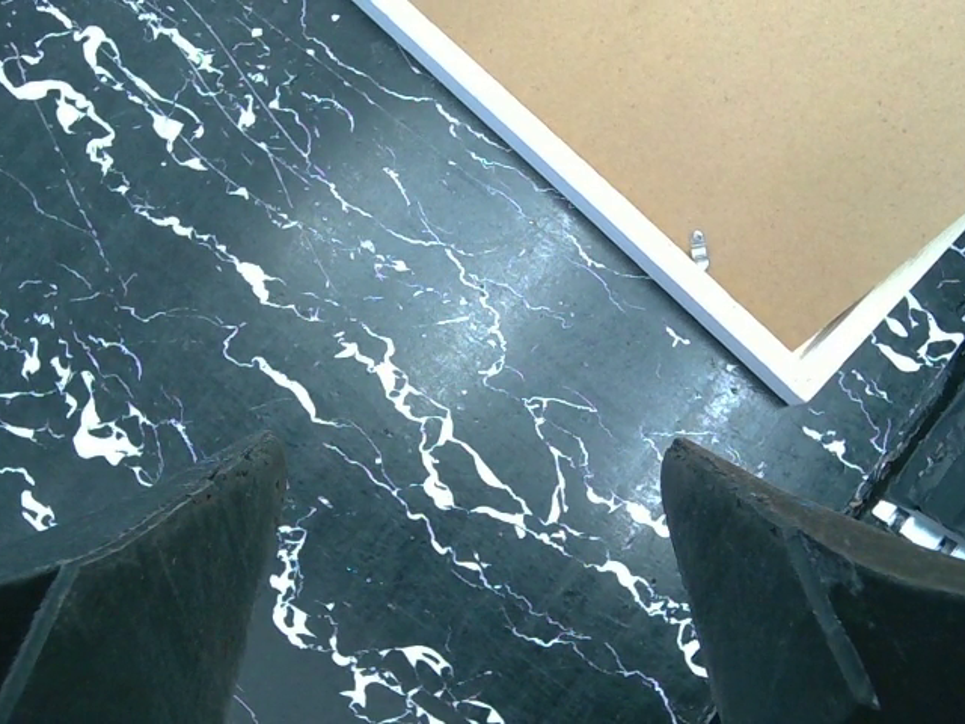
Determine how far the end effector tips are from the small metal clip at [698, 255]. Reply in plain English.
The straight-line distance between the gripper tips and the small metal clip at [698, 255] is 26.0 cm.
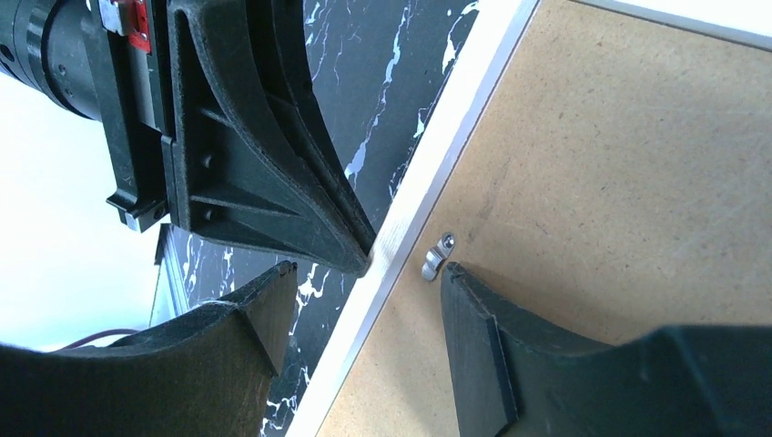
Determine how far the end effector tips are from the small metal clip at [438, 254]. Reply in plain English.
The straight-line distance between the gripper tips and the small metal clip at [438, 254] is 3.1 cm.
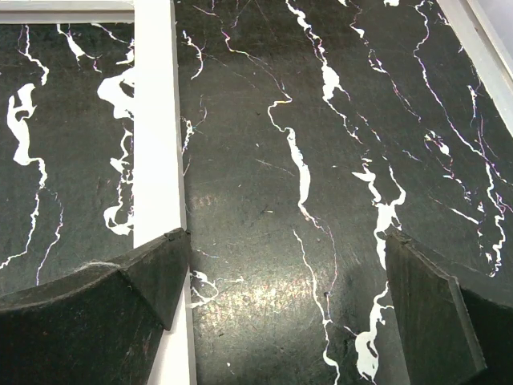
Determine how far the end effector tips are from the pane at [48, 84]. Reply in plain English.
The straight-line distance between the gripper tips and the pane at [48, 84] is 16.6 cm.
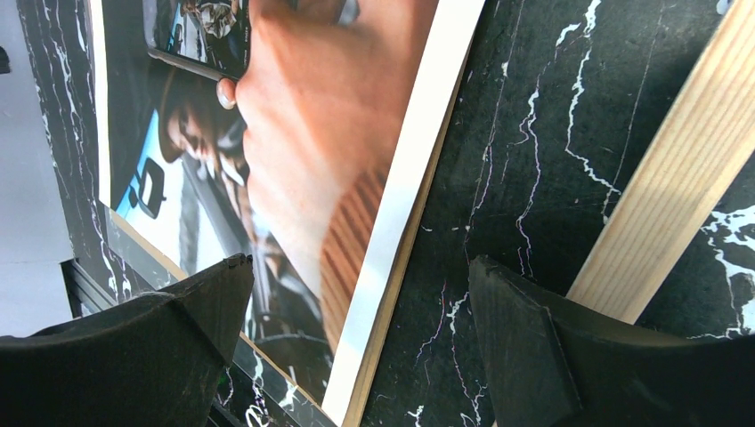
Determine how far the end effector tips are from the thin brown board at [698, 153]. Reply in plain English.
The straight-line distance between the gripper tips and the thin brown board at [698, 153] is 10.9 cm.
